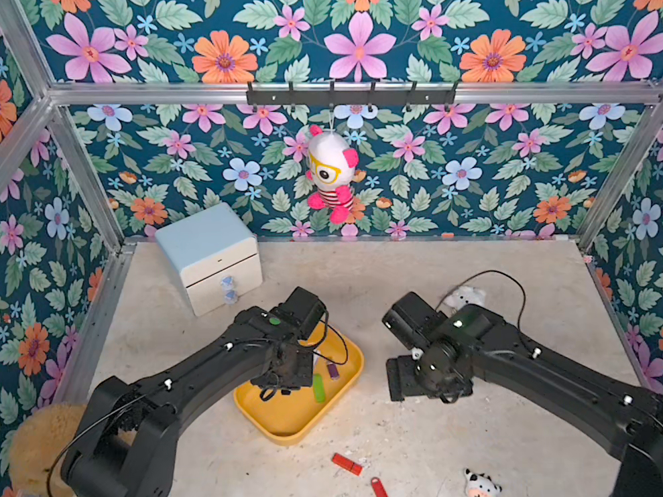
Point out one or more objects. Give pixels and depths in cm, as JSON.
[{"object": "red capped usb drive", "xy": [356, 469], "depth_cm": 87.2}, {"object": "white mini drawer cabinet", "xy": [207, 246], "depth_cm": 100.2}, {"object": "black white cow toy", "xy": [481, 487], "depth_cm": 82.9}, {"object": "pink white hanging doll", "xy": [334, 172], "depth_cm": 99.0}]
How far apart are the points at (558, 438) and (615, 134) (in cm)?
64.7
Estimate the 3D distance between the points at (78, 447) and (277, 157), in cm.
76.6
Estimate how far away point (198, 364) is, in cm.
55.0
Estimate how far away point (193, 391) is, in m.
0.513
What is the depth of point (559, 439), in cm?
91.5
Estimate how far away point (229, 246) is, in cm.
100.1
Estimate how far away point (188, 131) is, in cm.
103.6
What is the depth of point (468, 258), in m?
1.201
